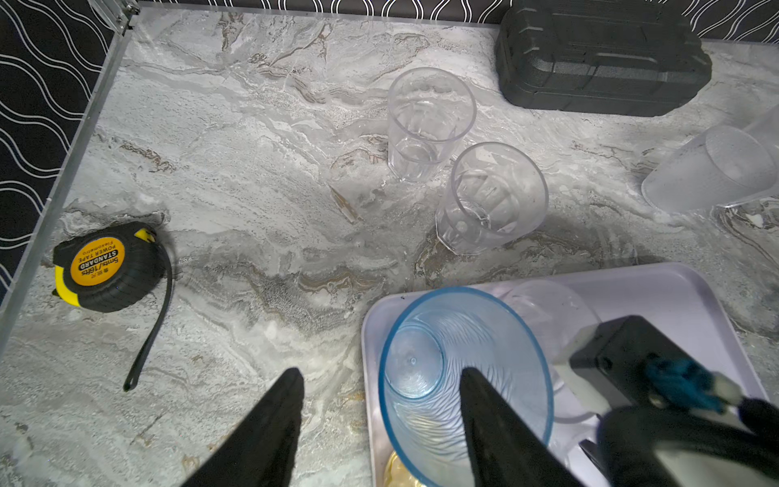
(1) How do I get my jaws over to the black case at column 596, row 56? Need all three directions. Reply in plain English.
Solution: The fingertips need to go 25.5 cm to the right, 11.4 cm up and 31.5 cm forward.
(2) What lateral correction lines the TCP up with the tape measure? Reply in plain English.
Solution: Just about 23.0 cm to the left.
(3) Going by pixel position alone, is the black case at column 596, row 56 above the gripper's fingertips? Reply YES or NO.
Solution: YES.
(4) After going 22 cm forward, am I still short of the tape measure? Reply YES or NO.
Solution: NO
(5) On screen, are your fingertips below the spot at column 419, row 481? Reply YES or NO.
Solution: NO.
